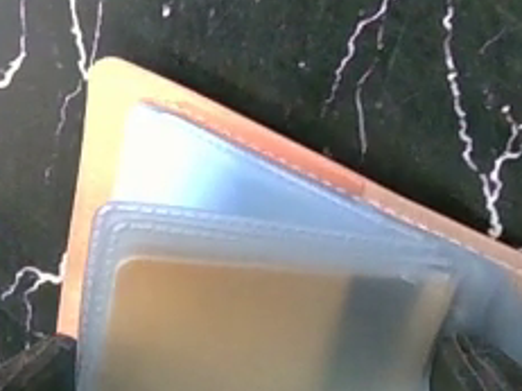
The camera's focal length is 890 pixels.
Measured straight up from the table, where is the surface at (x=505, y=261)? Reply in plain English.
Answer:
It's 0.0 inches up.
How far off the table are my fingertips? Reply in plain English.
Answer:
The tips are 0.9 inches up.
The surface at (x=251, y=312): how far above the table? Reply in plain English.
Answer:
Its height is 1.2 inches.
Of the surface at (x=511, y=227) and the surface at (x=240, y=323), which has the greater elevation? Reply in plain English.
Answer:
It's the surface at (x=240, y=323).
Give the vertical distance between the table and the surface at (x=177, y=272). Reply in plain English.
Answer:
It's 1.6 inches up.
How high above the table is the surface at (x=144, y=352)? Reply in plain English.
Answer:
It's 1.7 inches up.
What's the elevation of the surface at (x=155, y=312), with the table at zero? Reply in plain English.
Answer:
It's 1.6 inches up.
